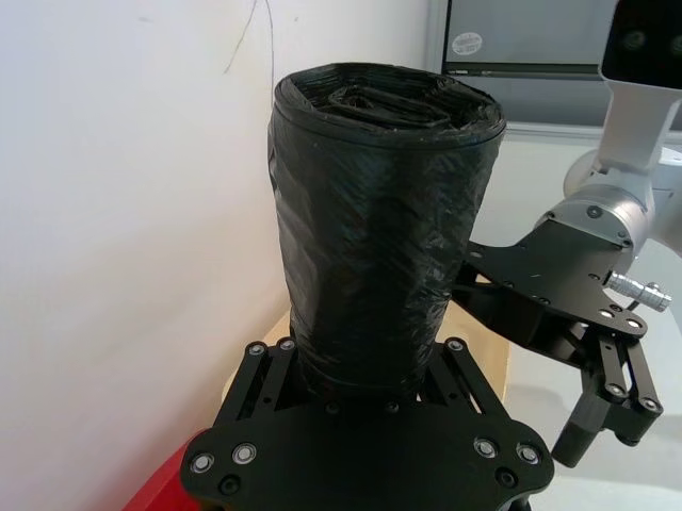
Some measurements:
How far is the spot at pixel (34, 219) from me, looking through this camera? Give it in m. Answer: roughly 0.237 metres
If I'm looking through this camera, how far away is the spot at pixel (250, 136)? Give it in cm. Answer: roughly 41.6 centimetres
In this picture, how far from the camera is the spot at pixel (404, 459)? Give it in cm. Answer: roughly 10.1 centimetres
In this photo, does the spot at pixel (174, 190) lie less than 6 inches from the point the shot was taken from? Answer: nope
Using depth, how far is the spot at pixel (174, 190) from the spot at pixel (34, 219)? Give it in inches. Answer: roughly 4.4 inches
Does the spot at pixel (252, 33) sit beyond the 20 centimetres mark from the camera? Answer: yep
